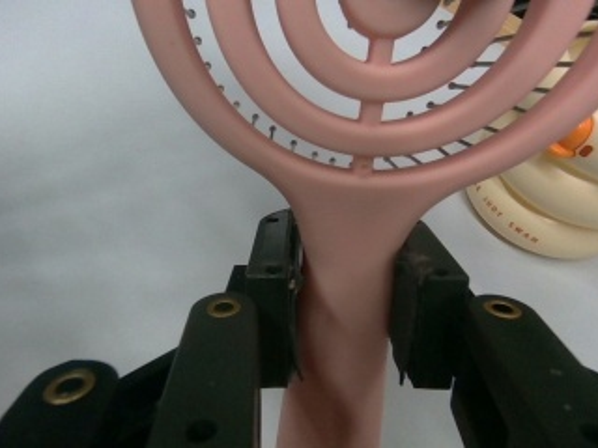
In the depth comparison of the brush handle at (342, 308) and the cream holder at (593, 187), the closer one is the brush handle.
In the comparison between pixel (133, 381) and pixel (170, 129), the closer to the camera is pixel (133, 381).
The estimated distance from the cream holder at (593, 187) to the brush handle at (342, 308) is 16.9 cm.
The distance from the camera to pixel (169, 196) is 24.4 cm.
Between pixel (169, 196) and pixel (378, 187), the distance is 19.3 cm.
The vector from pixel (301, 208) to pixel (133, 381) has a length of 4.1 cm.
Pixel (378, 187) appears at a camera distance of 7.5 cm.
